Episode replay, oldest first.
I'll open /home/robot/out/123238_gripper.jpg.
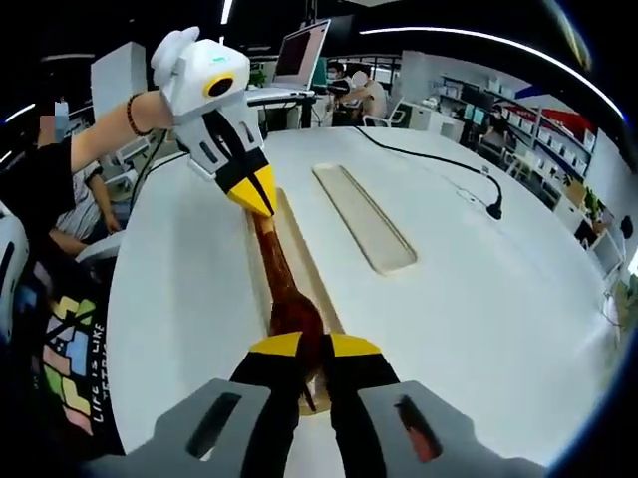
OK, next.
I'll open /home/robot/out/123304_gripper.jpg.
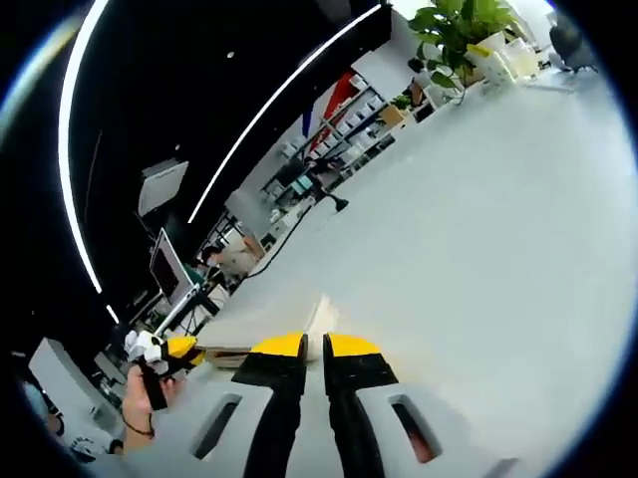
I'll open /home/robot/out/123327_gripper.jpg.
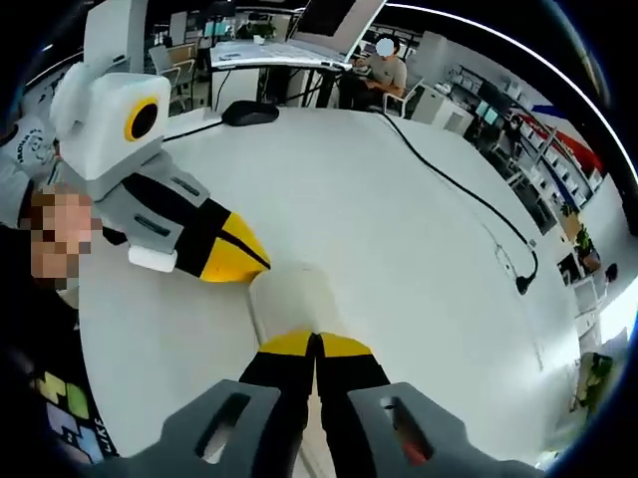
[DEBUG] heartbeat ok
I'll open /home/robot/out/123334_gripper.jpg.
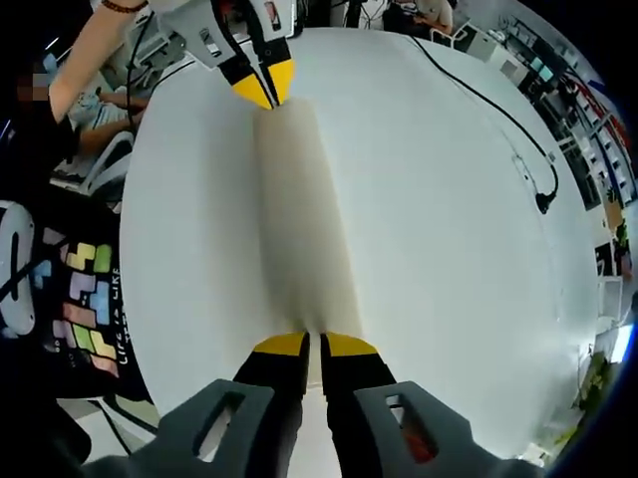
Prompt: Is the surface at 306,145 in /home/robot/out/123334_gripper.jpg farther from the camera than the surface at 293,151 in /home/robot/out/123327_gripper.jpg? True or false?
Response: false

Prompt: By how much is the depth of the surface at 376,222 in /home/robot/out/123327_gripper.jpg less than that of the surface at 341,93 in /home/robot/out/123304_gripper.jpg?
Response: 149.8 inches

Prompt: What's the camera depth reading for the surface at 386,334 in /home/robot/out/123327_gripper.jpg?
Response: 6.4 inches

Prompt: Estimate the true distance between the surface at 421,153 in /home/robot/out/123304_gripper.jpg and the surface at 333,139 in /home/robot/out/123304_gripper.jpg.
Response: 184.5 inches

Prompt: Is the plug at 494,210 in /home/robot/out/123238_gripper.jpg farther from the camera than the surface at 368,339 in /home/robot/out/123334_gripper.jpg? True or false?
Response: true

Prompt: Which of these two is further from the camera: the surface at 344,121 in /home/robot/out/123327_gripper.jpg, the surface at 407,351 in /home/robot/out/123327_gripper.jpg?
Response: the surface at 344,121 in /home/robot/out/123327_gripper.jpg

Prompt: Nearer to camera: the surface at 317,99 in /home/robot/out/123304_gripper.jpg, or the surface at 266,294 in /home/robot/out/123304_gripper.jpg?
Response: the surface at 266,294 in /home/robot/out/123304_gripper.jpg

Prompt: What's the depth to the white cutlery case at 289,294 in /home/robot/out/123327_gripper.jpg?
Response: 5.5 inches

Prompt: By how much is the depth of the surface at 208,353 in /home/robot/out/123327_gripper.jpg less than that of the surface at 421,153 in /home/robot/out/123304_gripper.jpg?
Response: 10.8 inches

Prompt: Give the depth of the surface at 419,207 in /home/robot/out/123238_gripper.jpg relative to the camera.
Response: 11.3 inches

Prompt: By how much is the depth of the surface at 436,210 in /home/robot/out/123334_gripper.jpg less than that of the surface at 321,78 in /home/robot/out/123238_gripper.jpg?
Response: 46.2 inches

